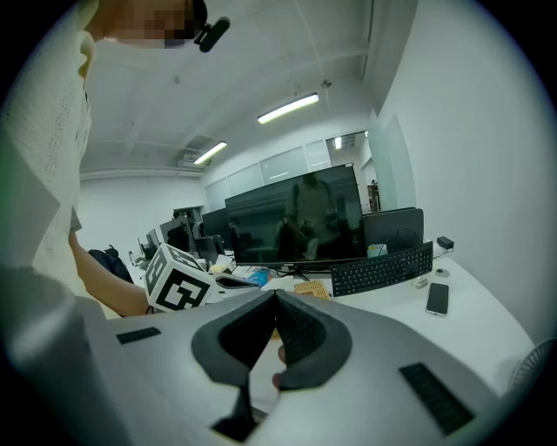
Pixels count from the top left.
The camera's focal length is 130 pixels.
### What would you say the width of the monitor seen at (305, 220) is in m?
Roughly 0.370 m.

